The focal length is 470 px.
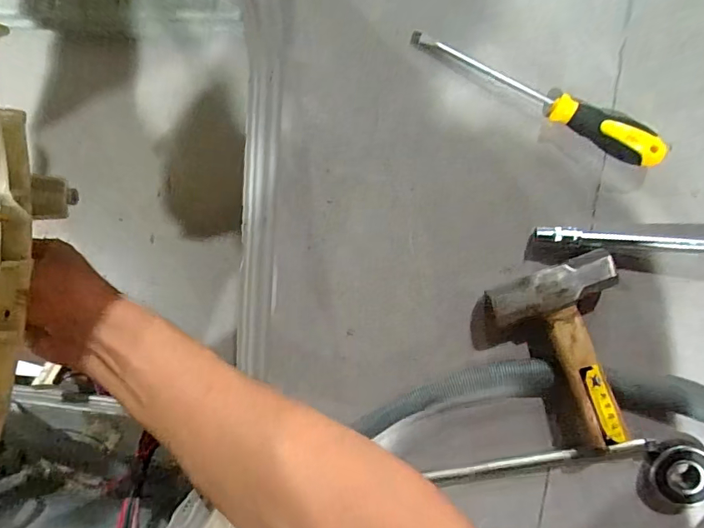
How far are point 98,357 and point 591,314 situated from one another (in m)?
0.42

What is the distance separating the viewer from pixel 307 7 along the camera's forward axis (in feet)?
1.54

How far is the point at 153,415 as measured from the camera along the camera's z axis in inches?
11.06

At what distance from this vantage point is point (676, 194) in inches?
17.07

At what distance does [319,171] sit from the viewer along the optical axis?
48.1 cm

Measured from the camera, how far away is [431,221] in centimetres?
47.1

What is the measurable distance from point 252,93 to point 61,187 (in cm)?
14.3

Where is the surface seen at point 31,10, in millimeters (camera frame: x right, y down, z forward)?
(-323, -256, 474)

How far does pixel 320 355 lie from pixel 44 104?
0.41 meters

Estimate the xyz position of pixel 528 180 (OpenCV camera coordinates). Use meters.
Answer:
(0.169, -0.080, 0.451)

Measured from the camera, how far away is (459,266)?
46.7 centimetres

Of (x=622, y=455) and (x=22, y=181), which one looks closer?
(x=22, y=181)

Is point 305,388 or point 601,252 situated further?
point 305,388

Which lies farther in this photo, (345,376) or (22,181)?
(345,376)

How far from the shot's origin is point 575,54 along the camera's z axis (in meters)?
0.44

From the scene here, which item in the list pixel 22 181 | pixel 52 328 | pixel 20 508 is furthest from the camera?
pixel 20 508

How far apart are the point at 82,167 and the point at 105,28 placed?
147 mm

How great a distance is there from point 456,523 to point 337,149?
0.35 metres

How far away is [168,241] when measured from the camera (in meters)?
0.51

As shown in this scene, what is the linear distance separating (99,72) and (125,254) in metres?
0.19

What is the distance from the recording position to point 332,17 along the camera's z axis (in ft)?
1.53

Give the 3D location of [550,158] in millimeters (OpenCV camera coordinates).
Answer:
(188, -100, 446)

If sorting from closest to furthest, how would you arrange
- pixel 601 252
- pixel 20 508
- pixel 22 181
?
pixel 22 181
pixel 601 252
pixel 20 508
